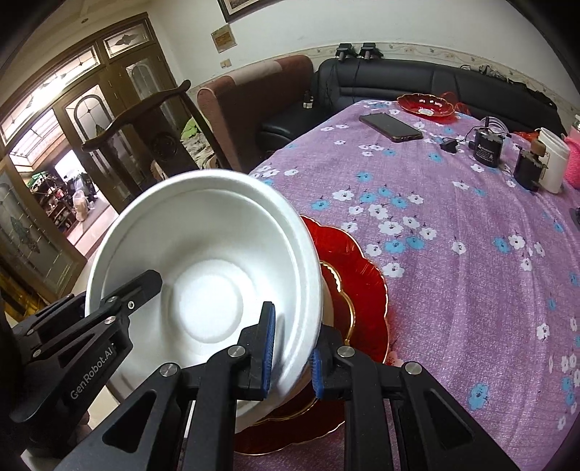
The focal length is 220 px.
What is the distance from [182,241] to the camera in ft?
0.505

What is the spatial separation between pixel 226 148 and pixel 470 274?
1393 mm

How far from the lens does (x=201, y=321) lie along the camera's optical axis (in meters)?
0.152

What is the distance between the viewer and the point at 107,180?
2046 millimetres

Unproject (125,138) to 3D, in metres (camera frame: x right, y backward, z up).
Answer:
(-2.094, -2.057, 1.443)

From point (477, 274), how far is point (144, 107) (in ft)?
2.860

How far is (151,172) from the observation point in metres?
2.395

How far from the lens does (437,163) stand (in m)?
0.285

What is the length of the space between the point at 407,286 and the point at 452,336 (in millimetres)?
65

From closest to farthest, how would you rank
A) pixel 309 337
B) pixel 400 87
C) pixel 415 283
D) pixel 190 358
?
pixel 309 337, pixel 190 358, pixel 415 283, pixel 400 87

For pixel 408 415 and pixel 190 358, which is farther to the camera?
pixel 190 358

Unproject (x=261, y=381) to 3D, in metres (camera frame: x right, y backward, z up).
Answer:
(-0.008, -0.067, -0.045)

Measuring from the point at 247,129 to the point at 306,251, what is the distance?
1374 mm

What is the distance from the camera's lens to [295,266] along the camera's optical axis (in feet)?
0.358

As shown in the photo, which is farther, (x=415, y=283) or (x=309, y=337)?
(x=415, y=283)

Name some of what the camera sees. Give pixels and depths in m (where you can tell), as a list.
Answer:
- white cup [553,159]
- red scalloped plate [359,283]: 0.161 m
- white bowl [203,261]: 0.164 m
- flowered table [471,232]: 0.195 m
- small red dish [424,103]: 0.440 m
- black phone [390,127]: 0.383 m

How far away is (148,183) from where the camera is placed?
7.950 feet

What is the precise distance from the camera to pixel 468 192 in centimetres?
22.8
